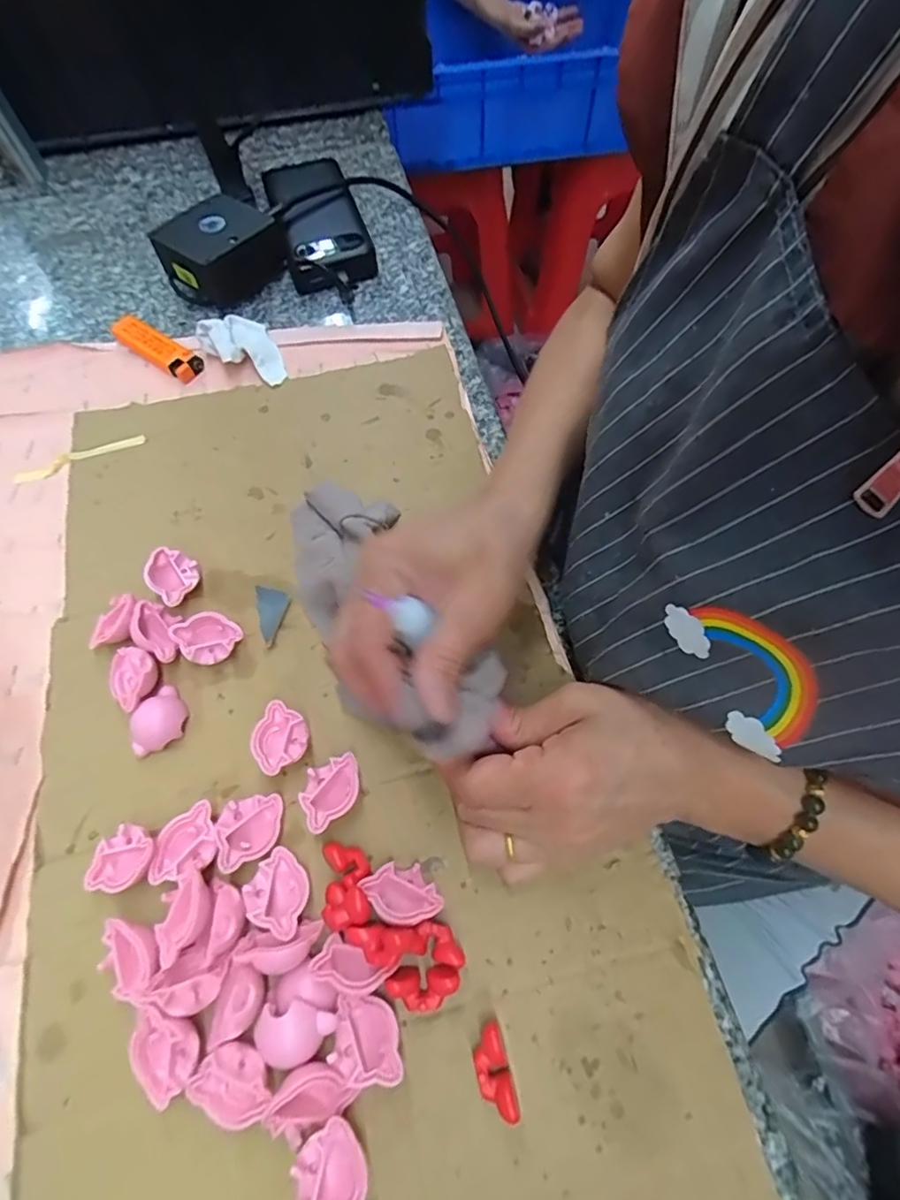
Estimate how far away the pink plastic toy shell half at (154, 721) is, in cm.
29.8
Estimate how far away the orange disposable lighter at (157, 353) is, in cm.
42.4
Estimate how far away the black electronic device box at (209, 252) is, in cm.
44.6
